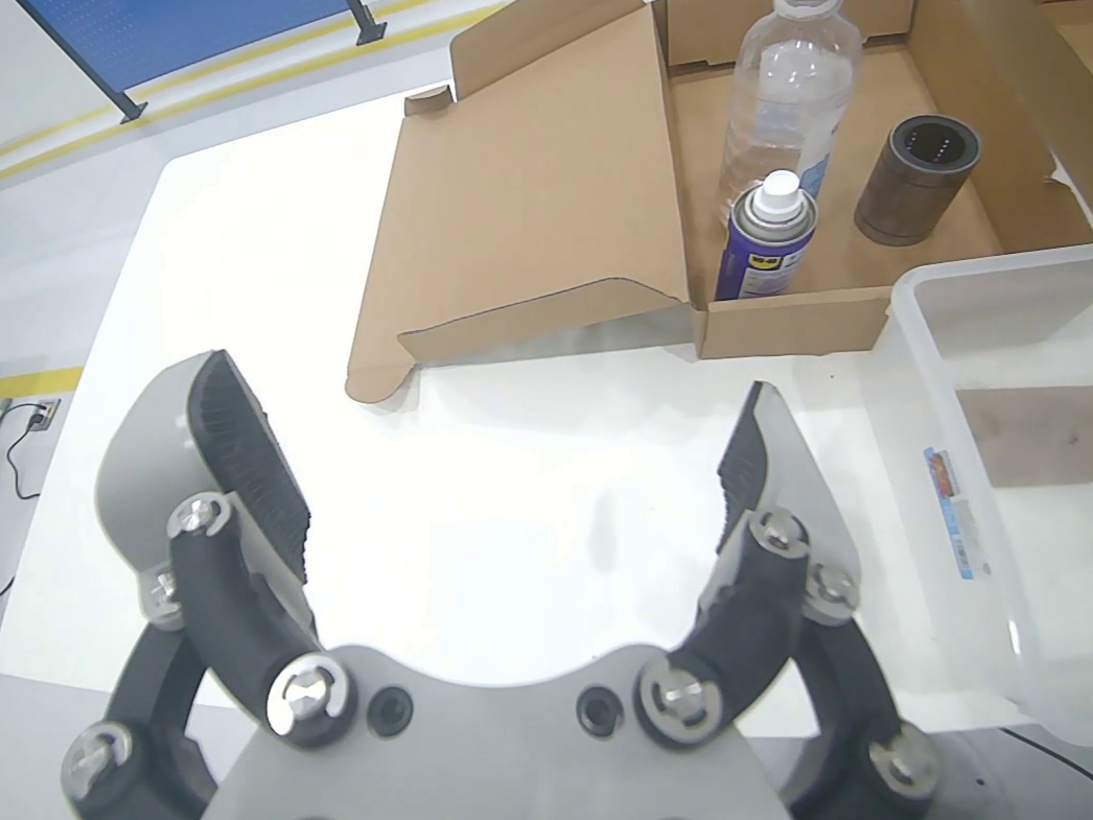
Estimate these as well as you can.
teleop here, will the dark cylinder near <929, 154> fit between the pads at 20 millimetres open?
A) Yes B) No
B)

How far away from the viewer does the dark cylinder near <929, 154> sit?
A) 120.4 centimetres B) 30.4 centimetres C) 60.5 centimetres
B)

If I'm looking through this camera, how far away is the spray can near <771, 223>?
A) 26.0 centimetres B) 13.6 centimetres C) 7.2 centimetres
A)

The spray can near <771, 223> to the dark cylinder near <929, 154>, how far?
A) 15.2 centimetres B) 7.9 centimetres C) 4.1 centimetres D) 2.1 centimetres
A)

